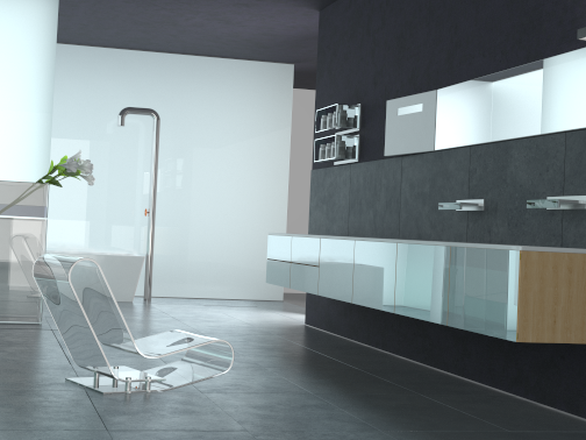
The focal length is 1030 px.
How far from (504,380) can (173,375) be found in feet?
8.01

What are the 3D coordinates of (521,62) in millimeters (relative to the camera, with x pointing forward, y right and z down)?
(7677, 1682, -1165)

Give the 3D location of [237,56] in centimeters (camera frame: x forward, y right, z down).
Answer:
(1596, -86, -254)

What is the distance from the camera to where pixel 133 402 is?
6377 millimetres

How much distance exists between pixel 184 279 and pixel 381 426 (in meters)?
10.1

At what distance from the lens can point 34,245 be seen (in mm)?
10758

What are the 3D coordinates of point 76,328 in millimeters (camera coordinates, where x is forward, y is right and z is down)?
(6751, -1430, 716)

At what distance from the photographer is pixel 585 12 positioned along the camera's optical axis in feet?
22.6

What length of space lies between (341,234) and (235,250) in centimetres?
508

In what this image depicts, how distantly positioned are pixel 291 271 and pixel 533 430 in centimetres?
457

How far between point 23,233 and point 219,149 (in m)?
5.72

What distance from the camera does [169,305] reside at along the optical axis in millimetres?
14308

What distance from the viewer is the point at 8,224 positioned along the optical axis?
10685 millimetres

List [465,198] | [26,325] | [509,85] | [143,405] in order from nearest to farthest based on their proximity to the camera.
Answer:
1. [143,405]
2. [509,85]
3. [465,198]
4. [26,325]

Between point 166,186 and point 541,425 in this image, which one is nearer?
point 541,425

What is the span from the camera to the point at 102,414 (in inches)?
232

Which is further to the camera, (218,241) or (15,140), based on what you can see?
(218,241)

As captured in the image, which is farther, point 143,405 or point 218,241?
point 218,241

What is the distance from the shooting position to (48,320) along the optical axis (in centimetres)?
1123

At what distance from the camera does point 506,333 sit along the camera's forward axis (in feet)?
20.3

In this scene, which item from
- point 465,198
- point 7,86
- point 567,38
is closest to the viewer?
point 567,38

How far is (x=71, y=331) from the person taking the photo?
270 inches

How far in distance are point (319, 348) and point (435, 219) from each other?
73.1 inches
